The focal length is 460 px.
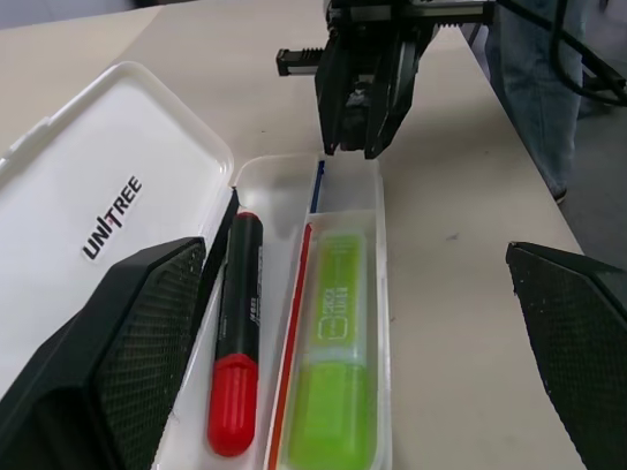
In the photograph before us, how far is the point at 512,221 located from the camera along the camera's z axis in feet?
0.753

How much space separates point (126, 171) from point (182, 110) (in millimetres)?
68

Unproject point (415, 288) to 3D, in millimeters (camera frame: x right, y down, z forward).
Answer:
(47, 25, 207)

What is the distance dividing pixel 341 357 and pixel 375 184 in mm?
116

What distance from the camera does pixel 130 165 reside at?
8.62 inches

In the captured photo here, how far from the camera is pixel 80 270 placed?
17.6 centimetres

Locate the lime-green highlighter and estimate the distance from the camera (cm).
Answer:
(330,365), 18.3 cm

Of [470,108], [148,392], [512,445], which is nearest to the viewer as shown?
[148,392]

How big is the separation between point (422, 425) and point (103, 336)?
12.8cm

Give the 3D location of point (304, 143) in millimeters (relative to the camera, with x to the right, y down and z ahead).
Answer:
(-6, -64, 317)

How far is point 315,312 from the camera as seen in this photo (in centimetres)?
20.6

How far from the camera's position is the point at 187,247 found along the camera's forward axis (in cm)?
9.6

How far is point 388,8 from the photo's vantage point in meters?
0.212

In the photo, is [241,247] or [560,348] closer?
[560,348]

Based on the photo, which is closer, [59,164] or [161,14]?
[59,164]

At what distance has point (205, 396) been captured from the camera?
0.186m

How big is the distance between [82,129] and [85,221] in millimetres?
49

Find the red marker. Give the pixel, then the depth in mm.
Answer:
(234, 353), 187 mm

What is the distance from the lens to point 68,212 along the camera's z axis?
0.182 m
